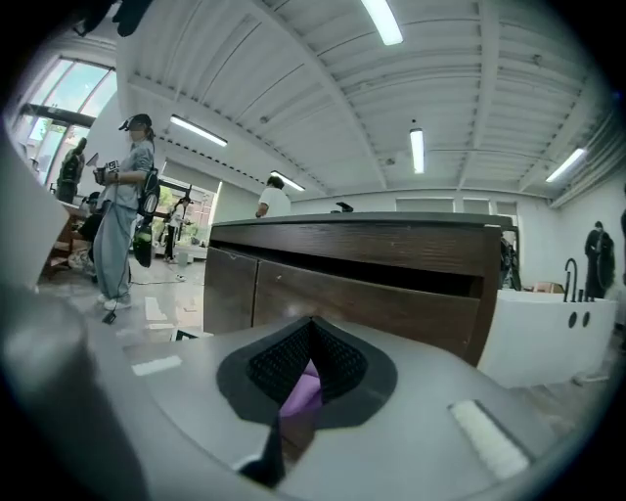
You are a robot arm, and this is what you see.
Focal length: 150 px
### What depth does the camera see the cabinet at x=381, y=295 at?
About 17 centimeters

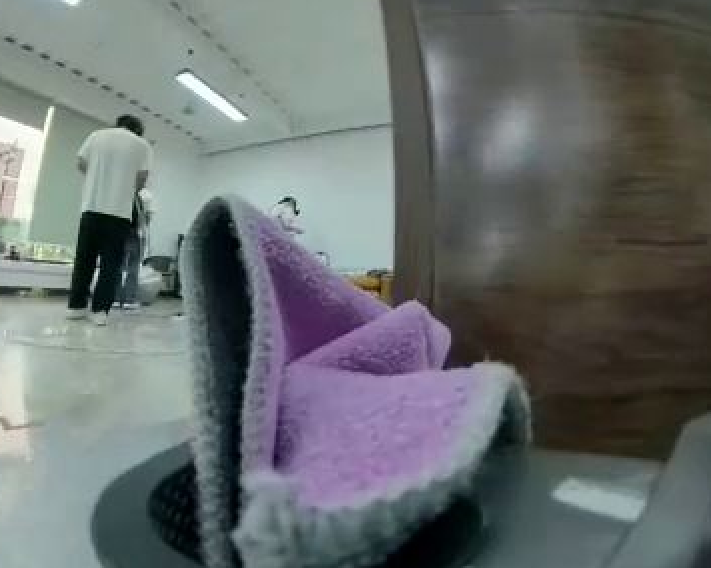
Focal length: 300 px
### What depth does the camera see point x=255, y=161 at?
About 448 centimeters

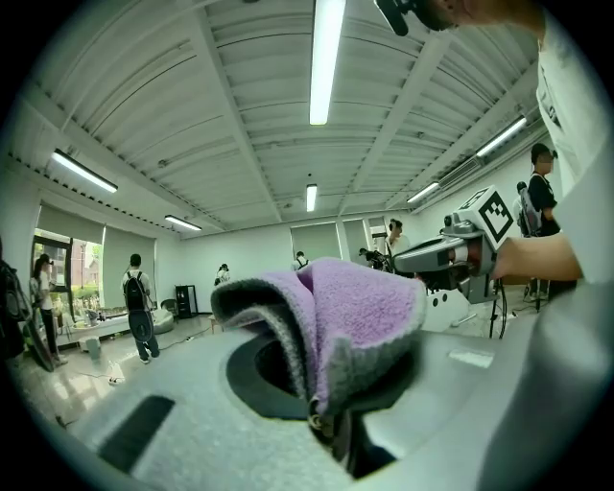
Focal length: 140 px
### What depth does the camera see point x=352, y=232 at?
About 452 centimeters

